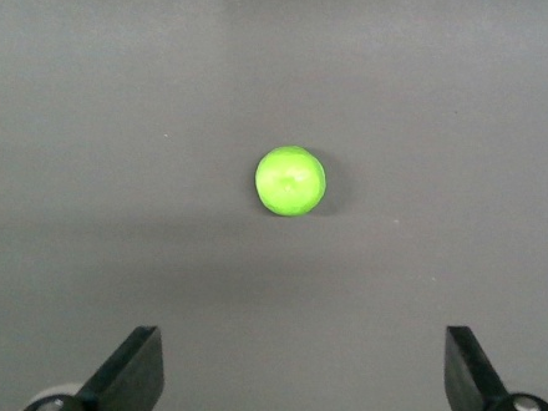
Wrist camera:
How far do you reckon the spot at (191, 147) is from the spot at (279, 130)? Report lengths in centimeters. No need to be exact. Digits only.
11
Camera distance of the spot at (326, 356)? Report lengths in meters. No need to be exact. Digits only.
0.63
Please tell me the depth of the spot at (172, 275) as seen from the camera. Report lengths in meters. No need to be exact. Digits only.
0.63
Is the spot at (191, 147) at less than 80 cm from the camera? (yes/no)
Yes
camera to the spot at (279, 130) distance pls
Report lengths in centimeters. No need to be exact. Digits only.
56
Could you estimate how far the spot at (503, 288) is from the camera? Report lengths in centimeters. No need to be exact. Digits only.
58
